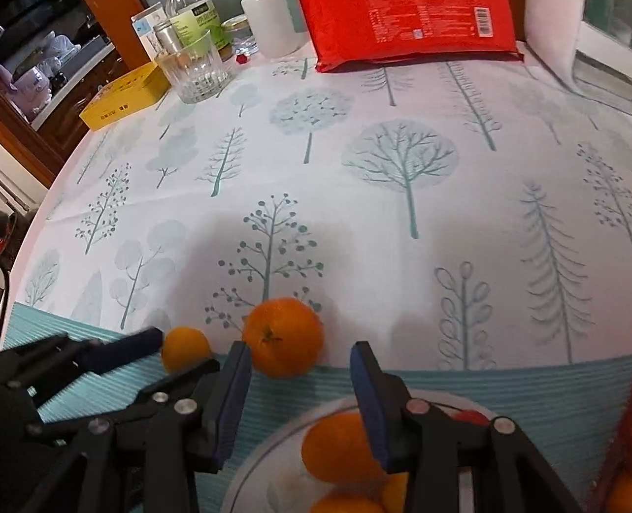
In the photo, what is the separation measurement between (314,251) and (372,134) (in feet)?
0.418

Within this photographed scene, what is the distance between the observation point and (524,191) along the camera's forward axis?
7.85 inches

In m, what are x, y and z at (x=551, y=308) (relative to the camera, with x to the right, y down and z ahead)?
(0.160, 0.033, 0.156)

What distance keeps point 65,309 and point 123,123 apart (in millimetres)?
325

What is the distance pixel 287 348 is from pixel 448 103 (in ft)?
0.915

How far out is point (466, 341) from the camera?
0.528 ft

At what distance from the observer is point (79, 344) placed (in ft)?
0.424

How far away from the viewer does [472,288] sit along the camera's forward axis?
175 mm

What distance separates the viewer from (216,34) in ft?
1.186

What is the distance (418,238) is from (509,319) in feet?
0.271

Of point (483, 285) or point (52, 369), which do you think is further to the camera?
point (483, 285)

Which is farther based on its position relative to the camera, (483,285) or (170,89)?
(170,89)

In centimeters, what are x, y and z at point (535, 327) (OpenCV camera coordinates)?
(14.4, 4.3, 15.4)

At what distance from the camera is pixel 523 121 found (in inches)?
9.27

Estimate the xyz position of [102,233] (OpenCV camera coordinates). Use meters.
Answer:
(-0.233, -0.029, 0.270)

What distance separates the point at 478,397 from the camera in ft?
0.472

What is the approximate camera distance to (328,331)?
18.1cm

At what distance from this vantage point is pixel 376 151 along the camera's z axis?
0.243m

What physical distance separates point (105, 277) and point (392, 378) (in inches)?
10.66

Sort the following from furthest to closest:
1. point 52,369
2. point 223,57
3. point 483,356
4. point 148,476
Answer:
point 223,57 → point 483,356 → point 52,369 → point 148,476

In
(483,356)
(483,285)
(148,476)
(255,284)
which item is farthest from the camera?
(255,284)

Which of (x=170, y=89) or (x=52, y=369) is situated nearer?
(x=52, y=369)
